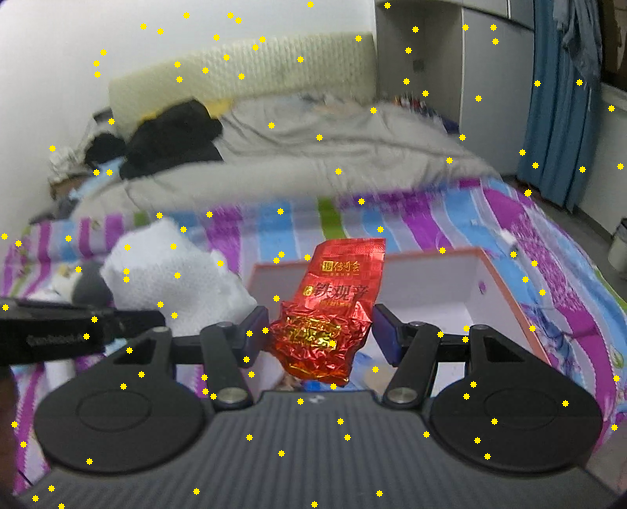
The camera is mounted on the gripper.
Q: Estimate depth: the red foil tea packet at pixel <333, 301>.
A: Maybe 5.7 inches.
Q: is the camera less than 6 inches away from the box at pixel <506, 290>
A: no
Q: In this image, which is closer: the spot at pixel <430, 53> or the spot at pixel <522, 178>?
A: The nearer one is the spot at pixel <430, 53>.
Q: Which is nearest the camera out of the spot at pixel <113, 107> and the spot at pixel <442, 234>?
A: The closer one is the spot at pixel <442, 234>.
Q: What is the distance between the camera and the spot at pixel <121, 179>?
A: That's 37.5 inches.
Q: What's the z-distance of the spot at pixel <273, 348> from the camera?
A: I'd estimate 5.0 inches.
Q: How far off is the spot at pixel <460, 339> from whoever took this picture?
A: Estimated at 3.4 inches.
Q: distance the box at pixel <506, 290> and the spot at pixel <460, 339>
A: I get 11.6 inches.
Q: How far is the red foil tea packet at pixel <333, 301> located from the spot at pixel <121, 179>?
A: I get 45.8 inches.
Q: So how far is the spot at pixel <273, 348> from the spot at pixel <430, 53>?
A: approx 86.0 inches
